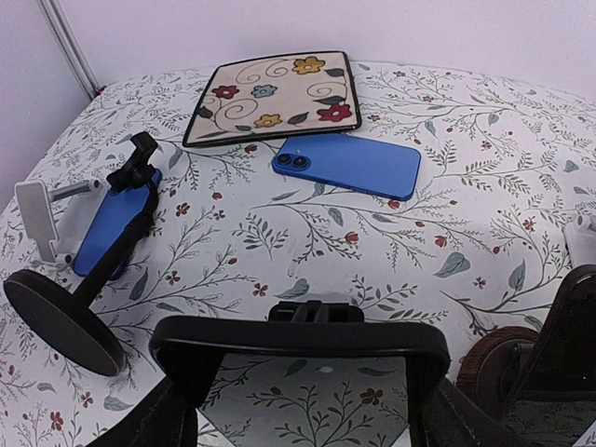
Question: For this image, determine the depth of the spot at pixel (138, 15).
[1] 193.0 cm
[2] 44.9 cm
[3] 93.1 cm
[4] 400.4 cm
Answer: 2

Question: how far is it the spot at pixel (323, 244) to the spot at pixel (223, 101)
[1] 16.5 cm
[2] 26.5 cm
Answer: 2

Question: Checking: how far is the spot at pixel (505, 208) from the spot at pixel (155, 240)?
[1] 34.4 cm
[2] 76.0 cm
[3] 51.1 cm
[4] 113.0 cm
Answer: 1

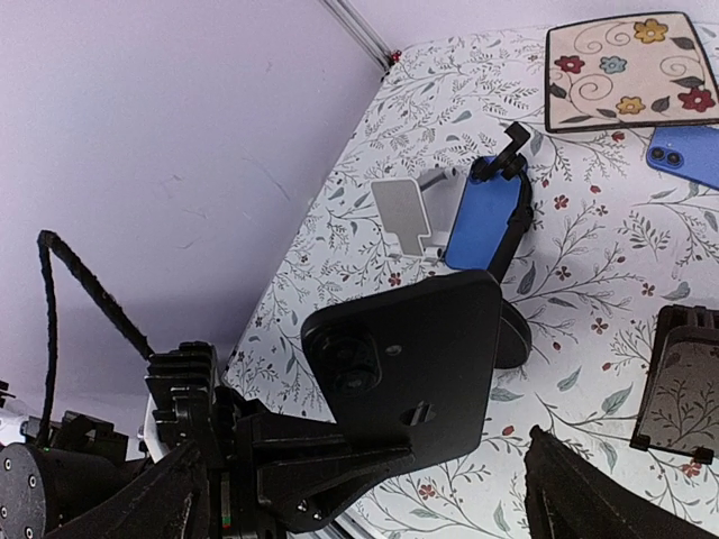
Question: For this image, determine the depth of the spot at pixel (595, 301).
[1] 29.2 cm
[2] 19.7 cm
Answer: 1

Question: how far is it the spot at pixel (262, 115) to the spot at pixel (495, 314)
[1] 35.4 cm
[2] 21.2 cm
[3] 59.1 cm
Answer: 3

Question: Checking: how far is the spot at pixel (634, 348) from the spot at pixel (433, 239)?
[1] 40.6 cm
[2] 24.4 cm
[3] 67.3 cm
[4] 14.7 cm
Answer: 2

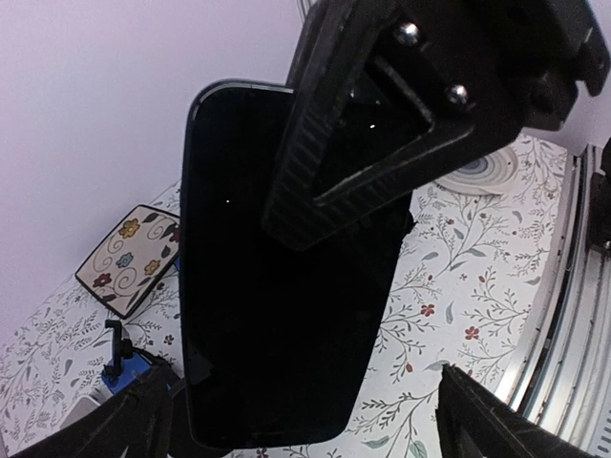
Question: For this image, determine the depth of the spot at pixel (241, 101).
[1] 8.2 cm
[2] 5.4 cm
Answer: 1

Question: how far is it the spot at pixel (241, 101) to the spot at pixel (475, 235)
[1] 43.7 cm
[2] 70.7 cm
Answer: 1

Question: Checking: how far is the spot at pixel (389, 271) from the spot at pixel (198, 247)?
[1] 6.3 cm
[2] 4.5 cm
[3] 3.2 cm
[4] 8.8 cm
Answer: 1

